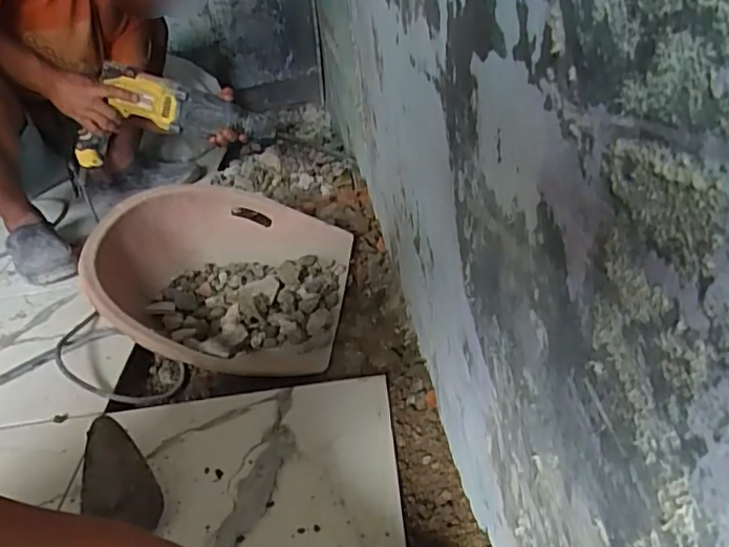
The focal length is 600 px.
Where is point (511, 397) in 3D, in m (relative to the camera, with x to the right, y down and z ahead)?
(0.083, 0.070, 0.335)

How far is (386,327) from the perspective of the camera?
3.242 feet

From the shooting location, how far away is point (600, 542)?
0.229 meters

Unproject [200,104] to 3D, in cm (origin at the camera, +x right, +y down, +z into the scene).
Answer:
(-34.1, -35.0, 128.0)

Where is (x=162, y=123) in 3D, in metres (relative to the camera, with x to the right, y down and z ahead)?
(-0.427, -0.315, 1.297)

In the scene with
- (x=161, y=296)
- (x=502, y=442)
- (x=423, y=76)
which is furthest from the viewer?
(x=161, y=296)

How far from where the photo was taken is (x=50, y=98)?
50.25 inches

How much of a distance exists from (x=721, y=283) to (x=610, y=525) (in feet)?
0.400

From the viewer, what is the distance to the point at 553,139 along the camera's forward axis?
0.735 feet

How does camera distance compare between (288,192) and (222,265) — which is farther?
(288,192)

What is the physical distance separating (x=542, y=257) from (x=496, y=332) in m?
0.102

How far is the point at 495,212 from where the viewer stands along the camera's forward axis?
30.9 cm

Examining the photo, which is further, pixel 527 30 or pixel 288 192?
pixel 288 192

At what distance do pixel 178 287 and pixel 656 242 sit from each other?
1.051 m

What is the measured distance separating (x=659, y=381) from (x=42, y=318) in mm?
1187

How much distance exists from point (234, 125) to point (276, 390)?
0.672 m

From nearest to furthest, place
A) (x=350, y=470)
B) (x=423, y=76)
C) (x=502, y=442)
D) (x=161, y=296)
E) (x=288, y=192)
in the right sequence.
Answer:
(x=502, y=442), (x=423, y=76), (x=350, y=470), (x=161, y=296), (x=288, y=192)

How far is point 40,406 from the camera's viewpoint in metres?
0.881

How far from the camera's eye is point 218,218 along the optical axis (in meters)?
1.191

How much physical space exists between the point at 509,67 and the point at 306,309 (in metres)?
0.803

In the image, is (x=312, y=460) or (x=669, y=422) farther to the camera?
(x=312, y=460)

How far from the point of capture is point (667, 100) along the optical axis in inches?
5.94

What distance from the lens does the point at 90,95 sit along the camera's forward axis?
126.0cm
